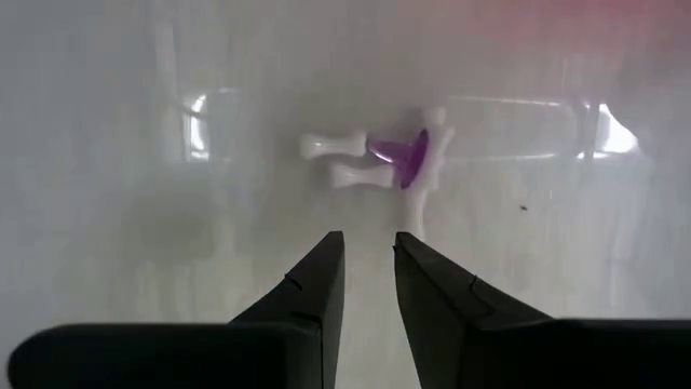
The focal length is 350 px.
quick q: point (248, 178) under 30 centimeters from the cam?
Yep.
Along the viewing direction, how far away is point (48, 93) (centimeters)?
11.5 centimeters.
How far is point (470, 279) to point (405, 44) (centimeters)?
9.7 centimeters.
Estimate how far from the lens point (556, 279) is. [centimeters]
16.8 centimeters.
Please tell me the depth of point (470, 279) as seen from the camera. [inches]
3.0 inches.
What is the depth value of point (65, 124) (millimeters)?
118 millimeters.
